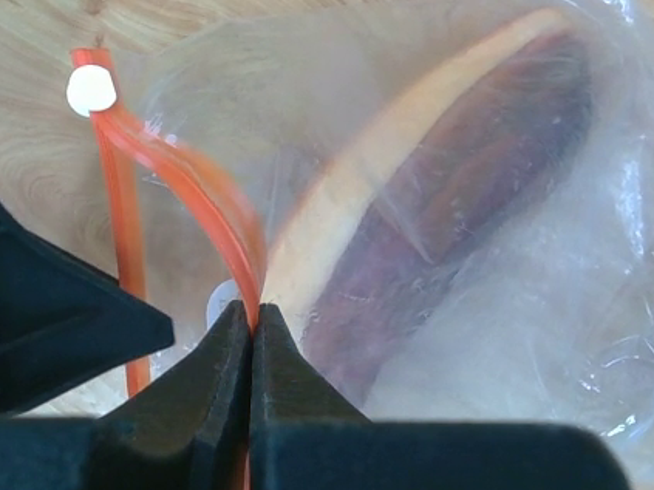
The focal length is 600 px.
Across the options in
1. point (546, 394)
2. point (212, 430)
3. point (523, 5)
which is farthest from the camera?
point (523, 5)

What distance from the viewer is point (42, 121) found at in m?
0.345

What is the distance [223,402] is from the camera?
8.4 cm

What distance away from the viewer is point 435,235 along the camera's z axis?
312 millimetres

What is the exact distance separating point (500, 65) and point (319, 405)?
27.8 cm

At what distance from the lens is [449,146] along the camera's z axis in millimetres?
317

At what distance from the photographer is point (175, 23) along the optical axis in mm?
343

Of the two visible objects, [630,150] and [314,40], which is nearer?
[630,150]

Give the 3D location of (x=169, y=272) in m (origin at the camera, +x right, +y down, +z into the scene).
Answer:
(-0.088, 0.016, 0.331)

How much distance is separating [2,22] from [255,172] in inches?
7.43

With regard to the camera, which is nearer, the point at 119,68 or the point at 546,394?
the point at 546,394

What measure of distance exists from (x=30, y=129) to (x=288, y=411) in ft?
1.076

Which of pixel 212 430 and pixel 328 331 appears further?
pixel 328 331

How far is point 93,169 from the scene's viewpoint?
340 millimetres

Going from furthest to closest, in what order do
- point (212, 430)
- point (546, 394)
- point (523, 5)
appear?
1. point (523, 5)
2. point (546, 394)
3. point (212, 430)

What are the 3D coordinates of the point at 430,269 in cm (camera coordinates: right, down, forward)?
(5.2, 1.3, 31.1)

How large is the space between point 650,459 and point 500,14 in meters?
0.239

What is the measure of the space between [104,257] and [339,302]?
0.448 feet

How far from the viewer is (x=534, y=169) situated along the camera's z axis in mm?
312

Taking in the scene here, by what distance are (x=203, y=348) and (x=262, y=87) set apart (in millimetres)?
252

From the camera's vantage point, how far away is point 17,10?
352mm

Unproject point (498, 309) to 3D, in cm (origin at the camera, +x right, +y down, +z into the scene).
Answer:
(8.6, 3.3, 31.0)

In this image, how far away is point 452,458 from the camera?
0.033 meters
